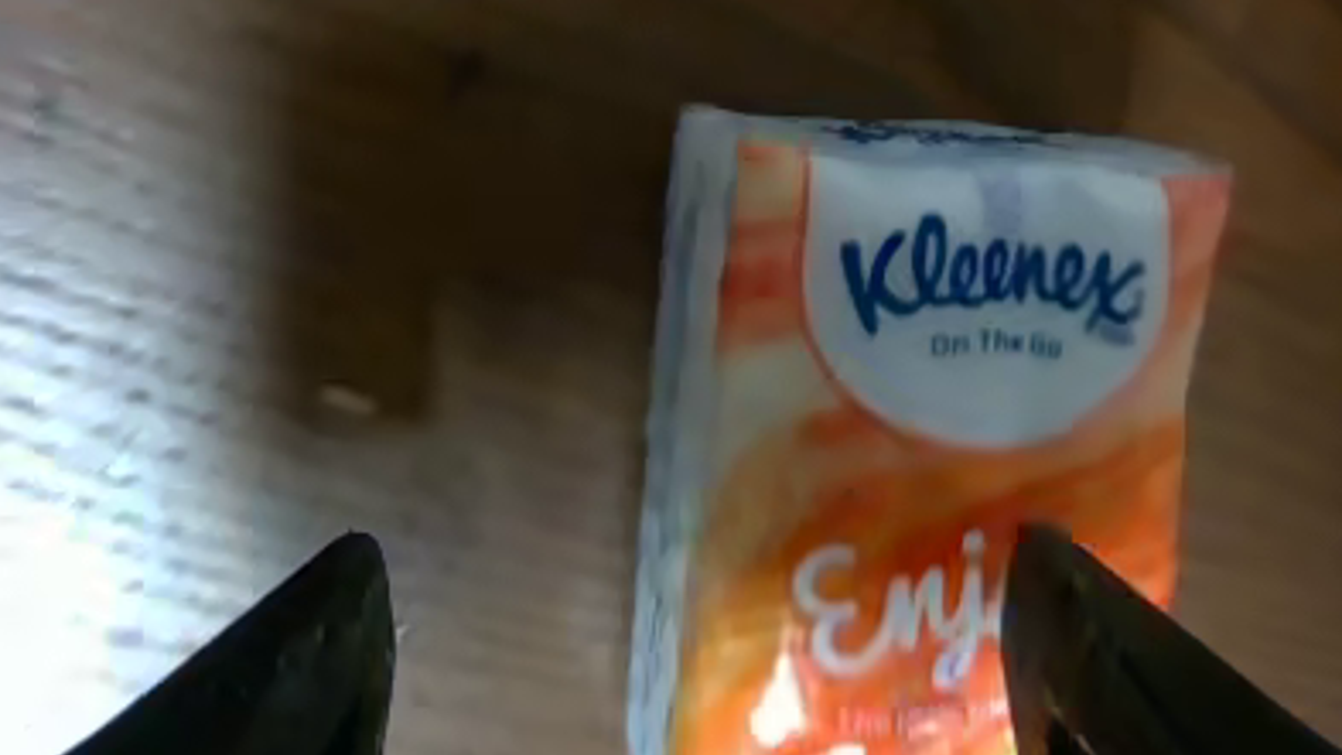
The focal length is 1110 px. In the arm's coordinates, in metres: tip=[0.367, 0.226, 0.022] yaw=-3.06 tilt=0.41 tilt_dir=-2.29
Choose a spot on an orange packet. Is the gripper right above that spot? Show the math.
Orange packet: at (937, 278)
Spot straight below the gripper: (660, 602)
Error right in the image ≈ 0.024 m
Error up in the image ≈ 0.030 m
Image right, in the arm's axes = (cos(yaw), sin(yaw)) = (cos(-3.06), sin(-3.06)) = (-0.997, -0.082)
Image up, in the arm's axes = (-sin(yaw), cos(yaw)) = (0.082, -0.997)
Move = error right × image right + error up × image up = 0.024 × (-0.997, -0.082) + 0.030 × (0.082, -0.997) = (-0.021, -0.032) m
New position = tip + move = (0.367, 0.226) + (-0.021, -0.032) = (0.346, 0.194) m
Distance to move = √((-0.021)² + (-0.032)²) = 0.038 m
Lined up (within 0.02 m)? 0.038 ≥ 0.02, so no
